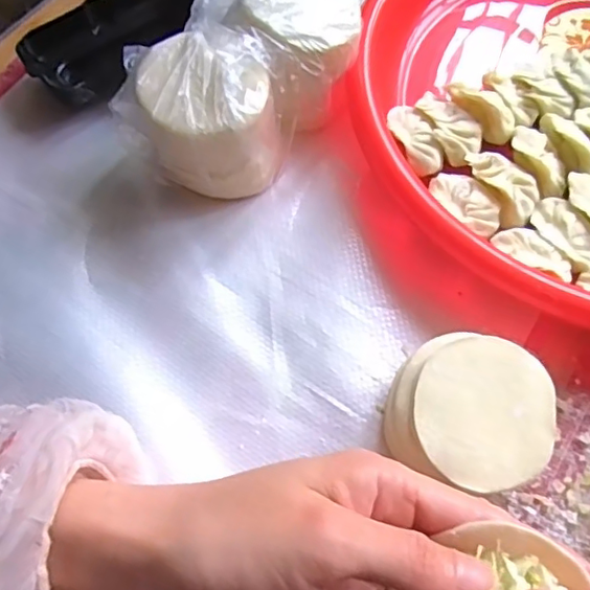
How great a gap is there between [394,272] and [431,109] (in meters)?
0.092

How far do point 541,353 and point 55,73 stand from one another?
12.43 inches

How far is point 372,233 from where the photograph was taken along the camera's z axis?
317 millimetres

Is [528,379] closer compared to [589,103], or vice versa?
[528,379]

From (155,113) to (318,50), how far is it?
0.282 feet

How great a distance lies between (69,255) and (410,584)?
0.228 meters

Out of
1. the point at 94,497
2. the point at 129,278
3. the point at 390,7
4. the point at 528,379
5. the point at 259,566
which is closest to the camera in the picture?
the point at 259,566

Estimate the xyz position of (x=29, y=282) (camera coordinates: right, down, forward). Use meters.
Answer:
(-0.135, -0.006, 0.302)

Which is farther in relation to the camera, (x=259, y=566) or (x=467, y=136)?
(x=467, y=136)

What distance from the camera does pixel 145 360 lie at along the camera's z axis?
0.941 ft

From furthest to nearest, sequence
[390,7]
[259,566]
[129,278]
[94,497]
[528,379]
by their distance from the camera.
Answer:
[390,7] > [129,278] > [528,379] > [94,497] > [259,566]

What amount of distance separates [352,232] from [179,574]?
0.627ft

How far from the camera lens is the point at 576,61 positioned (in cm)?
33.3

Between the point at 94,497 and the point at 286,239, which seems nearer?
the point at 94,497

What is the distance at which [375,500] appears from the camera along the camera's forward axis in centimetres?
20.5

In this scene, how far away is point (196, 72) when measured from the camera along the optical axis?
0.279 m

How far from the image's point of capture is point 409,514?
20.8 centimetres

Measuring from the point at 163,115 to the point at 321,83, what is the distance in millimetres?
84

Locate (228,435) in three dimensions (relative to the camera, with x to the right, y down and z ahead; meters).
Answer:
(-0.030, 0.064, 0.270)

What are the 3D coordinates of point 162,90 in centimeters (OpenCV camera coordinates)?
(-6.1, -9.5, 27.5)

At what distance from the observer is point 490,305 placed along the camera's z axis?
297 millimetres

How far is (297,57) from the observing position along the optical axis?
29.0 cm

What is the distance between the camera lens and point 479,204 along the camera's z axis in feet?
0.951
